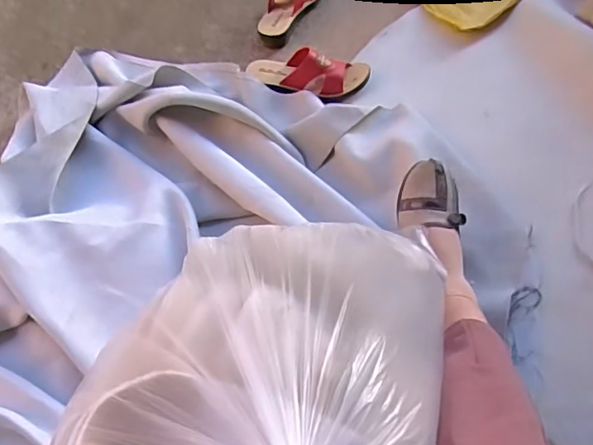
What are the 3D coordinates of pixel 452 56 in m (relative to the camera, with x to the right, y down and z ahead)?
(0.304, -0.323, 1.088)

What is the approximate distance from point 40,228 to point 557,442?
780 millimetres

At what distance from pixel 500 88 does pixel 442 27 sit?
7.45 inches

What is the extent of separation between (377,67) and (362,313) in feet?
2.330

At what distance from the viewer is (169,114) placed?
3.154 feet

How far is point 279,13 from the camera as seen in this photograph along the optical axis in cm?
115.5

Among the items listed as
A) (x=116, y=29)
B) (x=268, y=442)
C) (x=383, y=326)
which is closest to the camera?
(x=268, y=442)

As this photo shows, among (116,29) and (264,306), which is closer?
(264,306)

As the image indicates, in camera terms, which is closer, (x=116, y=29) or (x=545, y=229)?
(x=545, y=229)

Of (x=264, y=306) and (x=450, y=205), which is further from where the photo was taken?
(x=450, y=205)

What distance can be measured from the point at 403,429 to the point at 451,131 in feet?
2.280

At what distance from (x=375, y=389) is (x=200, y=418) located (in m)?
0.125

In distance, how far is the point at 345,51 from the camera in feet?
3.692

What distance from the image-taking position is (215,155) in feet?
3.013

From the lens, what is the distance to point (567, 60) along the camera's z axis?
1019 millimetres

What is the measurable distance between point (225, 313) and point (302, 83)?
2.114 feet

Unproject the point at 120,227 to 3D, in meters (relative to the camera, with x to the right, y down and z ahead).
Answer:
(-0.274, 0.007, 0.868)

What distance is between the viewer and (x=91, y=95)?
1.065 meters

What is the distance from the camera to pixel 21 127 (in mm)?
1005

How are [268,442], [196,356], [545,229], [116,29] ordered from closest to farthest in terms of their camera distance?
[268,442] < [196,356] < [545,229] < [116,29]

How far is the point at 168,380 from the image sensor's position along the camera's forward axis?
40.6 cm

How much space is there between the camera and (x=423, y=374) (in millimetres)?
497

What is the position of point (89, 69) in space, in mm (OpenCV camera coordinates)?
(-425, -314, 1149)
